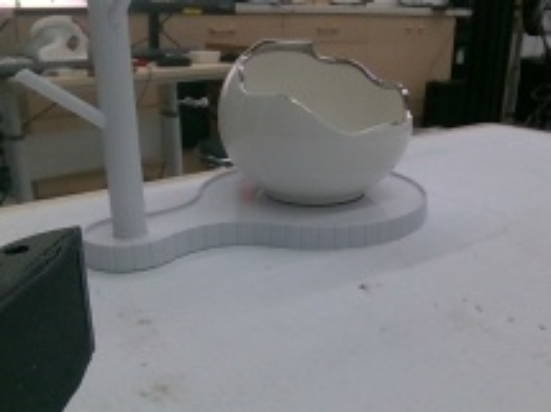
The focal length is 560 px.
Work out how far the spot at pixel 475,170 is from the camera's viewpoint. Measure in mm. Leave out the unit.
531
The spot at pixel 134,42 — depth in mm? Leave out the unit.
1961
Which of these two is further from the camera: the spot at pixel 275,200, the spot at pixel 142,49?
spot at pixel 142,49
What's the z-distance of the spot at pixel 96,44 from the camera in mm? Leave out the unit.
298
What is the distance between the camera and the spot at pixel 78,282 in mm? Leave out the unit.
85
what is distance between the spot at pixel 457,47 and the spot at pixel 134,42
Measure in mm. Leave out the unit.
2248
what is distance of the spot at pixel 457,47 to the camera
Measure in mm. Leave out the unit.
3464
